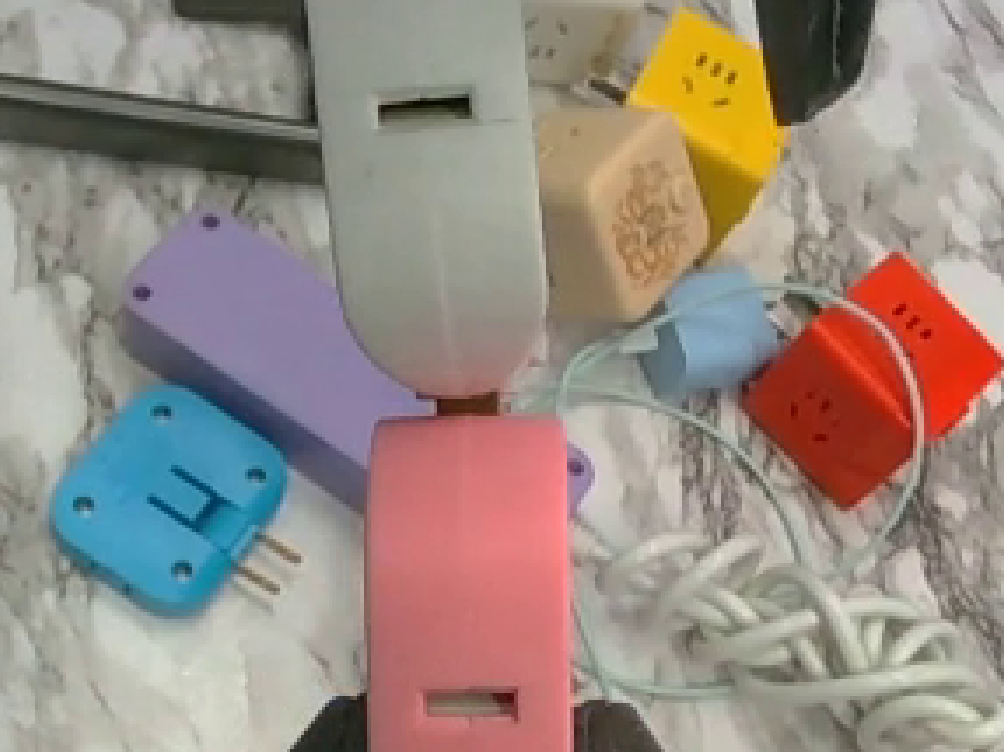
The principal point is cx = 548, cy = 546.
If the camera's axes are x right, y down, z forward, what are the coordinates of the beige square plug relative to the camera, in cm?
2.4, -11.5, 45.5
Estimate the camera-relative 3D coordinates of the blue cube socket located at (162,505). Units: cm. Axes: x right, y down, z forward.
-11.9, -1.3, 42.5
